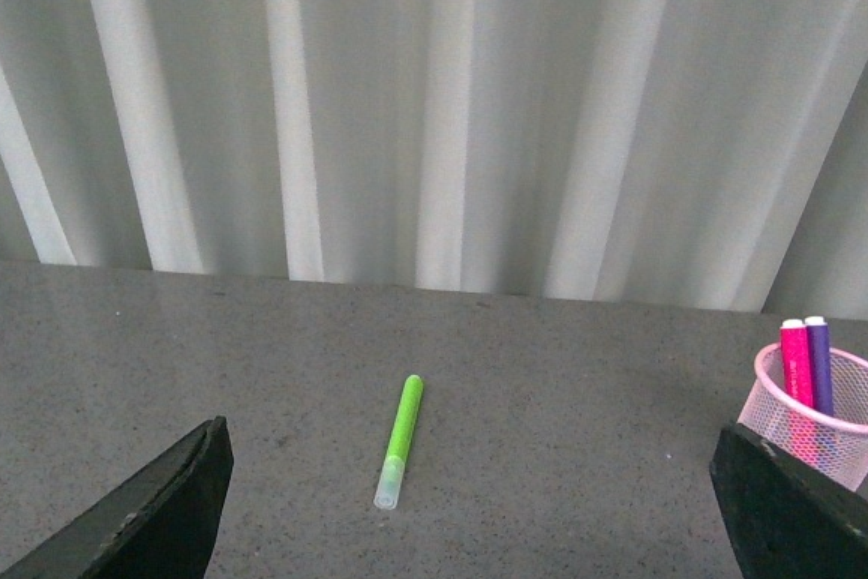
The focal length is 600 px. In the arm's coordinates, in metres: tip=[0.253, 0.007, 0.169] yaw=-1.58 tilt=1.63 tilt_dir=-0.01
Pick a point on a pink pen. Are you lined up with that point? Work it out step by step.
Pink pen: at (796, 369)
Going straight down, the gripper lands: below the image
Gap right in the image ≈ 0.245 m
Gap up in the image ≈ 0.248 m
Image right, in the arm's axes = (cos(yaw), sin(yaw)) = (cos(-1.58), sin(-1.58)) = (-0.009, -1.000)
Image up, in the arm's axes = (-sin(yaw), cos(yaw)) = (1.000, -0.009)
Move = gap right × image right + gap up × image up = 0.245 × (-0.009, -1.000) + 0.248 × (1.000, -0.009) = (0.246, -0.247) m
Target = tip + move = (0.253, 0.007) + (0.246, -0.247) = (0.499, -0.240) m
Length of the move = √(0.246² + (-0.247)²) = 0.349 m
Lined up (within 0.02 m)? 0.349 ≥ 0.02, so no
